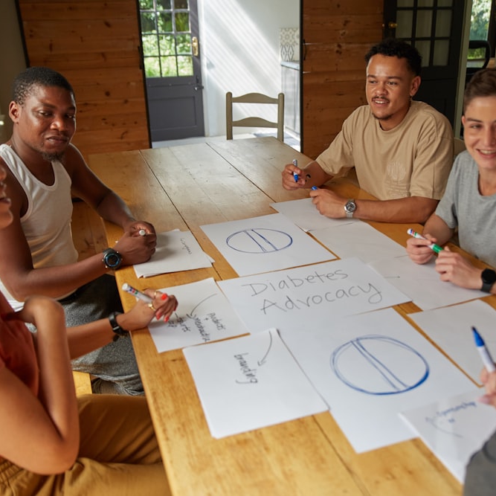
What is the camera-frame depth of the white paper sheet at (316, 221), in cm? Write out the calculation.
Opposite edges: (271, 204), (355, 220)
Physical size across the line of sight ≈ 29.2 cm
Apparent size = √((355 - 271)² + (220 - 204)²) = 86 px
Focal length ≈ 530 px
Distance = focal length × physical size / apparent size = 530 × 29.2 / 86 = 180.0 cm
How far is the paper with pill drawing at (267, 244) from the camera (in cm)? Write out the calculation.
Opposite edges: (201, 227), (334, 258)
Physical size across the line of sight ≈ 40.6 cm
Apparent size = √((334 - 201)² + (258 - 227)²) = 137 px
Distance = focal length × physical size / apparent size = 530 × 40.6 / 137 = 157.1 cm
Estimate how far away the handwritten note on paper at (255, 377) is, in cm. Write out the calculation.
Opposite edges: (206, 424), (320, 395)
Physical size across the line of sight ≈ 21.3 cm
Apparent size = √((320 - 206)² + (424 - 395)²) = 118 px
Distance = focal length × physical size / apparent size = 530 × 21.3 / 118 = 95.7 cm
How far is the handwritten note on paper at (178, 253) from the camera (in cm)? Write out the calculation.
Opposite edges: (134, 270), (211, 258)
Physical size across the line of sight ≈ 22.5 cm
Apparent size = √((211 - 134)² + (270 - 258)²) = 78 px
Distance = focal length × physical size / apparent size = 530 × 22.5 / 78 = 152.9 cm
